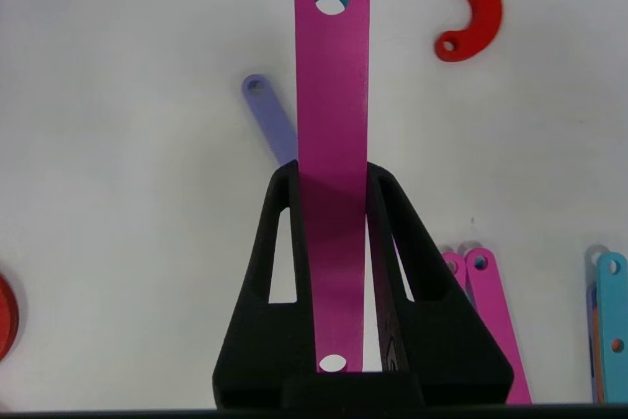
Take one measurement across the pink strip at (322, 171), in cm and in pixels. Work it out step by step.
Physical size ≈ 2.0 cm
Edge pixels: (298, 171), (367, 172)
Apparent size = √((367 − 298)² + (172 − 171)²) = 69 px
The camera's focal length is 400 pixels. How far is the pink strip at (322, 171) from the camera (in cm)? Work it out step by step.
Depth = focal length × physical size ÷ apparent size = 400 × 2.0 ÷ 69 = 11.6 cm
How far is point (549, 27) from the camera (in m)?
0.274
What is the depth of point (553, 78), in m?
0.271
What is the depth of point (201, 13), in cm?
25.2
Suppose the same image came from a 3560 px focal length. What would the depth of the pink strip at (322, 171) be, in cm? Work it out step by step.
Depth = focal length × physical size ÷ apparent size = 3560 × 2.0 ÷ 69 = 103.2 cm
